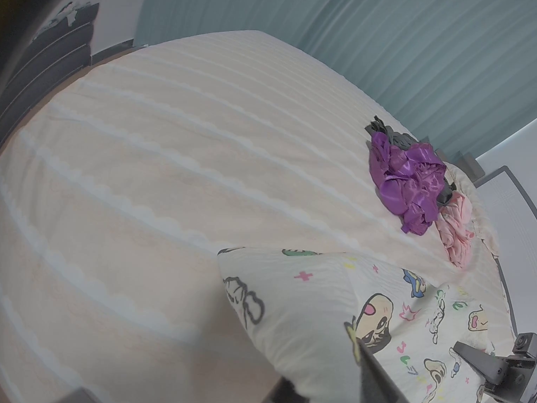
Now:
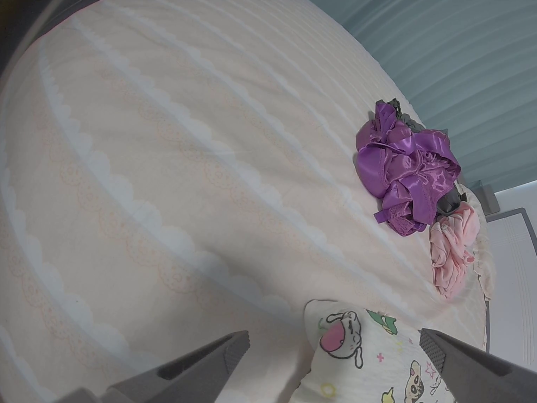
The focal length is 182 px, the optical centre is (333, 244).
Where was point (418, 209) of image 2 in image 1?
[428, 215]
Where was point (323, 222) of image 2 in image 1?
[381, 247]
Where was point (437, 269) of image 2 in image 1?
[449, 249]
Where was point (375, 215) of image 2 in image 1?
[401, 229]
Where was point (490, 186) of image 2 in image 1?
[469, 153]
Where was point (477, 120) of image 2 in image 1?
[442, 99]
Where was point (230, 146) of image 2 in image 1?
[322, 220]
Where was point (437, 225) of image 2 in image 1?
[440, 215]
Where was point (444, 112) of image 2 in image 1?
[411, 101]
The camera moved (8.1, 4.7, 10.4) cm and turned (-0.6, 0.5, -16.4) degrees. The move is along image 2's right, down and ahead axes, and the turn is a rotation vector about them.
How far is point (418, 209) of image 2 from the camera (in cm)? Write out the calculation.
Same point in image 1: (428, 215)
Lens distortion: too large to triangulate
Depth ≈ 26.2 cm
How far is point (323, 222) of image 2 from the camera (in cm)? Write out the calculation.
Same point in image 1: (381, 247)
Lens distortion: small
Corrected for the turn = (381, 247) rotated by (0.6, -0.5, 16.4) degrees = (377, 258)
Disparity in x = 377 - 323 = 54 px
Pixels from centre = 377 - 333 = 44 px
Depth = (focal length · move right - pixels from centre · move ahead) / disparity = (182 · 8.1 - 44 · 10.4) / 54 = (1474.2 - 457.6) / 54 = 1016.6 / 54 = 18.8 cm
